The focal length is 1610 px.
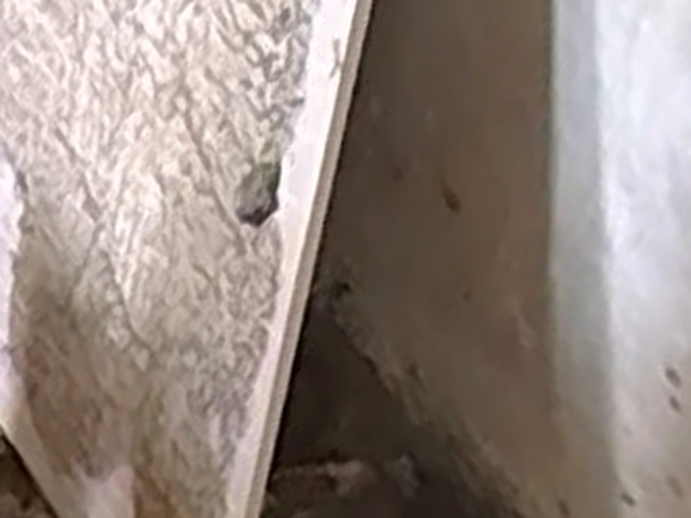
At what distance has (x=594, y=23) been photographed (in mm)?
584

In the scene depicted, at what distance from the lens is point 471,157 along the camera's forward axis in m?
0.684

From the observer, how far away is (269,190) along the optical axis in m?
0.611

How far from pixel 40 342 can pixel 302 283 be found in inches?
11.06

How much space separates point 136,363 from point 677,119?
0.282 metres

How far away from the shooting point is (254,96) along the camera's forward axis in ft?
2.077

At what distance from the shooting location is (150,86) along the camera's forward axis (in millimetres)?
725

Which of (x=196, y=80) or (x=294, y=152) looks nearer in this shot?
(x=294, y=152)

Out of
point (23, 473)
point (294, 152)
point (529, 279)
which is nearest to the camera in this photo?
point (294, 152)

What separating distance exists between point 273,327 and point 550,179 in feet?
0.411

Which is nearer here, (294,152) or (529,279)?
(294,152)

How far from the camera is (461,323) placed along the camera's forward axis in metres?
0.733

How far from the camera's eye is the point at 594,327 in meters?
0.630

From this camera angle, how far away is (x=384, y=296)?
31.17 inches

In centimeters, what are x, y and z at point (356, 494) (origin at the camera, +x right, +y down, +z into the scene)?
(0.6, 11.3, 78.4)

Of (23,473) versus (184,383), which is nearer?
(184,383)

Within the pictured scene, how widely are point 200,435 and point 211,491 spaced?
0.025m

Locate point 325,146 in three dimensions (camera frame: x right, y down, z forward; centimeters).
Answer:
(-0.7, -4.0, 57.8)

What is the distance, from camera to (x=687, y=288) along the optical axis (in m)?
0.566

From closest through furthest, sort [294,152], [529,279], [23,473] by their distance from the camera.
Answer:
[294,152] < [529,279] < [23,473]

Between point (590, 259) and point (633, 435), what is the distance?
0.229 feet

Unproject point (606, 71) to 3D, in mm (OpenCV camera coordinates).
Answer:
(95, -68, 585)

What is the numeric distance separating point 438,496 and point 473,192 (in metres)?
0.195
